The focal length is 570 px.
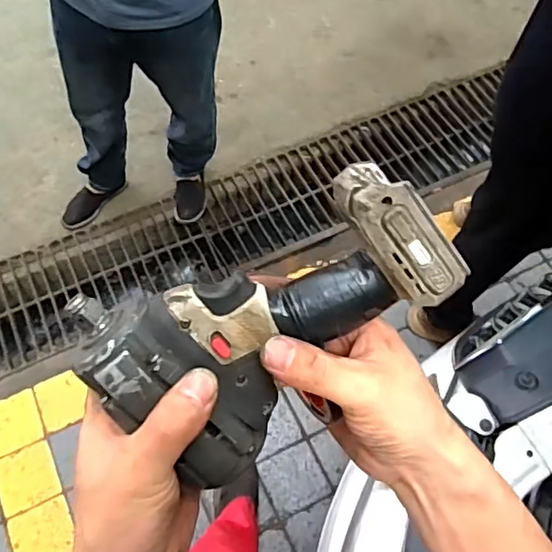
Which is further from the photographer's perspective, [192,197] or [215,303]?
[192,197]

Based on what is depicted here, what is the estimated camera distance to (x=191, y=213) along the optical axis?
1908 millimetres

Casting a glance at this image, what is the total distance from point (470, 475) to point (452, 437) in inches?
0.92

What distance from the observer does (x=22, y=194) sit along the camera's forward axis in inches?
74.59

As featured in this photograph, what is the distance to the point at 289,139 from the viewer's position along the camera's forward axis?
2066 millimetres

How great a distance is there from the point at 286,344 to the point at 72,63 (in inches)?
49.12

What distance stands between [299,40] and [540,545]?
2272mm

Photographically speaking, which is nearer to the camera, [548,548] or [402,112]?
[548,548]

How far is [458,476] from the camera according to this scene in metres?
0.334

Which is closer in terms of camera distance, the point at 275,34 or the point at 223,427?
the point at 223,427

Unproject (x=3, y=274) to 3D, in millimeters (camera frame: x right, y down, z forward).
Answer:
(-865, -6, 1810)

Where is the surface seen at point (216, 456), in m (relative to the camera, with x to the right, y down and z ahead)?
(-0.033, 0.100, 0.315)

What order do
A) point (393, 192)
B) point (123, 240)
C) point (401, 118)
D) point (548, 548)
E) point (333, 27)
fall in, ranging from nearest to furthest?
point (393, 192) → point (548, 548) → point (123, 240) → point (401, 118) → point (333, 27)

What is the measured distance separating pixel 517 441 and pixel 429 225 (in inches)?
25.31

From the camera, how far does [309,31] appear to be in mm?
2345

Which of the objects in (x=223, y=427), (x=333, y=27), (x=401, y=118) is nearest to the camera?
(x=223, y=427)

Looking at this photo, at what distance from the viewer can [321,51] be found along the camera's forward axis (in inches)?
90.36

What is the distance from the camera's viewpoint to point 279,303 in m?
0.312

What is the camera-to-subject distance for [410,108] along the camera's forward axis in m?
2.148

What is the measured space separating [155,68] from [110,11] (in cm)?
21.0

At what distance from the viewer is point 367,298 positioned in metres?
0.318

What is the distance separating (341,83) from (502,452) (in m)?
1.726

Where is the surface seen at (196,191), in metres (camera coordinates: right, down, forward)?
(-0.265, -0.282, 1.900)
